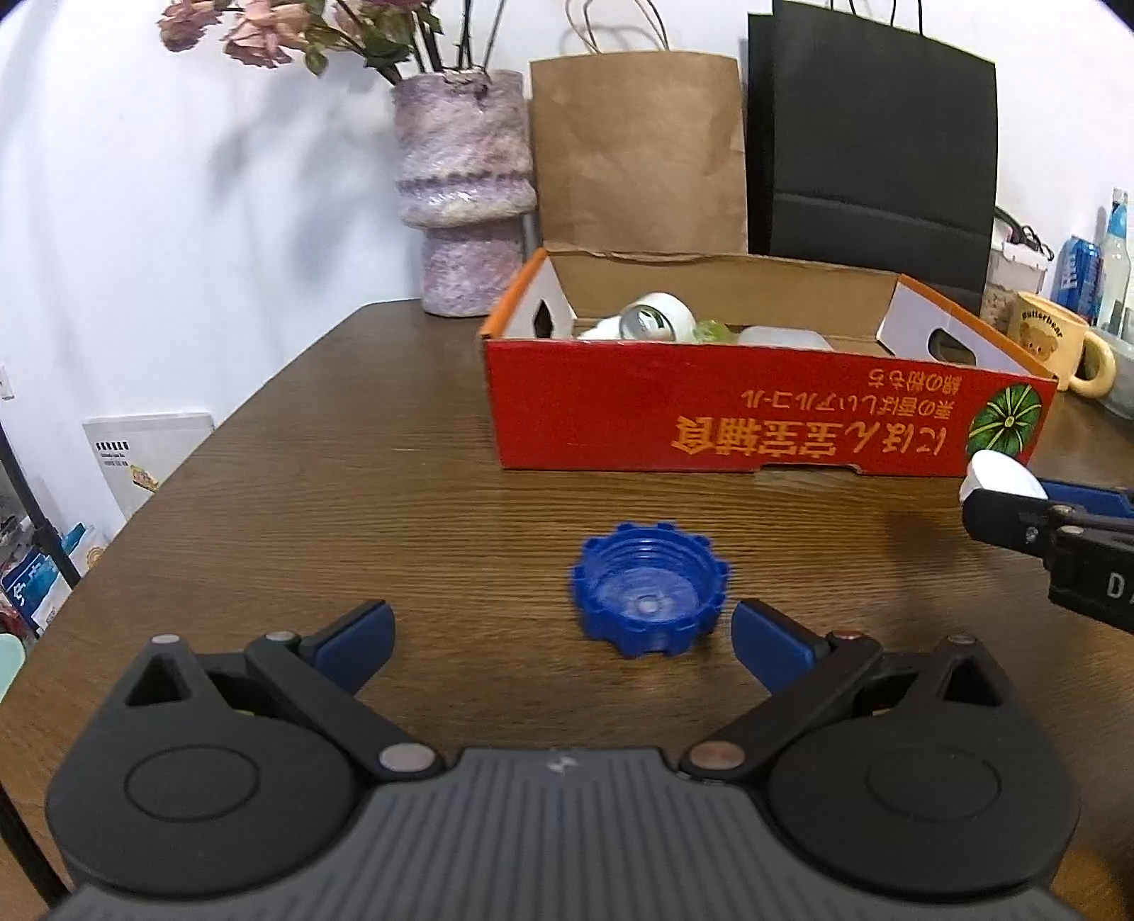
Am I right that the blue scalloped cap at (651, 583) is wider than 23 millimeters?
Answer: yep
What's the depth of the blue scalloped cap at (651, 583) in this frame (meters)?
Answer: Depth: 0.181 meters.
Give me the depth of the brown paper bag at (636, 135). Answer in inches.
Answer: I'd say 16.6 inches.
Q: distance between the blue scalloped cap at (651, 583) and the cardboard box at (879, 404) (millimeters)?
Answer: They're about 151 millimeters apart.
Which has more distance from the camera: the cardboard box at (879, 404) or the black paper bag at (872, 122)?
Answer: Probably the black paper bag.
